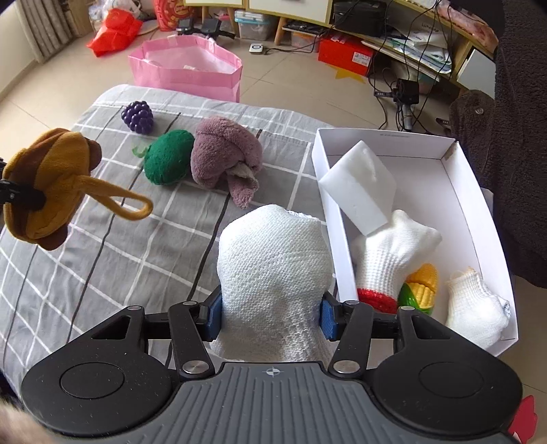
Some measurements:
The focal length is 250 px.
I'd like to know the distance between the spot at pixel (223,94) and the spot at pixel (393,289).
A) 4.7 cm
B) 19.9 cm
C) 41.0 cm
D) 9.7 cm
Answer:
C
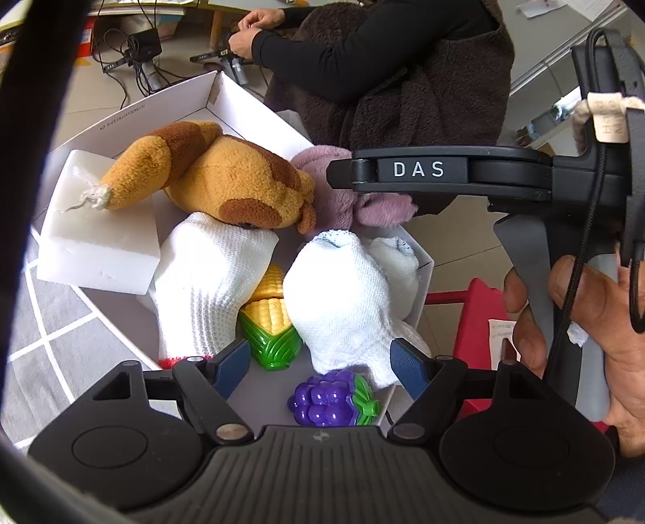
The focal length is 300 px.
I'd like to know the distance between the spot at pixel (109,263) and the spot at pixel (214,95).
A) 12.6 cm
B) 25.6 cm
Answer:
B
